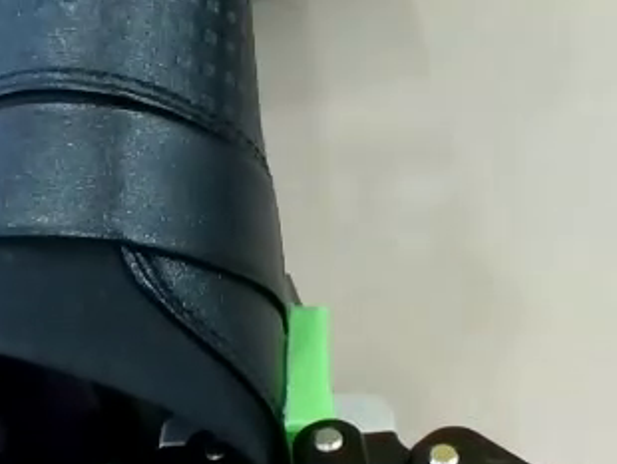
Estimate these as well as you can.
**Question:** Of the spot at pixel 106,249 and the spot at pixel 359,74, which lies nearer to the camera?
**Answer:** the spot at pixel 106,249

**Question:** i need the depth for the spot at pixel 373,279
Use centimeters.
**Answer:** 39.3cm

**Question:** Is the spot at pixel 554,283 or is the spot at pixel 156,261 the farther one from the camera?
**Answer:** the spot at pixel 554,283

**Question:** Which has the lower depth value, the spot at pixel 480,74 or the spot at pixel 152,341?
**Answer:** the spot at pixel 152,341

